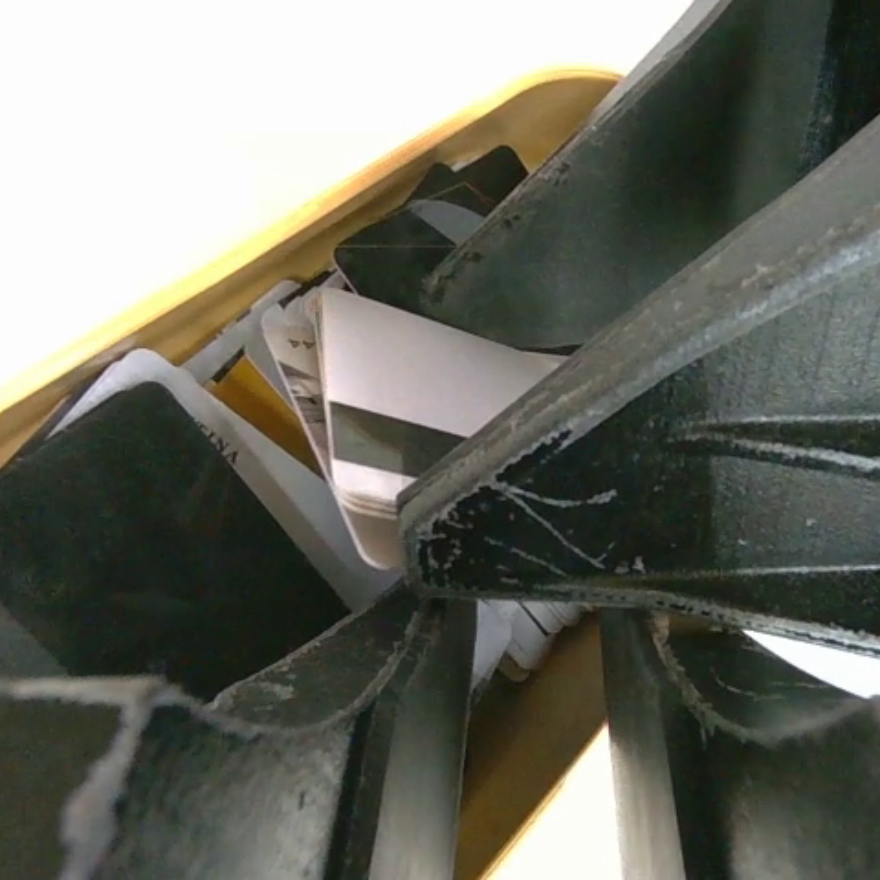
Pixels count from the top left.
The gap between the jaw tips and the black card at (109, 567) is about 7 cm.
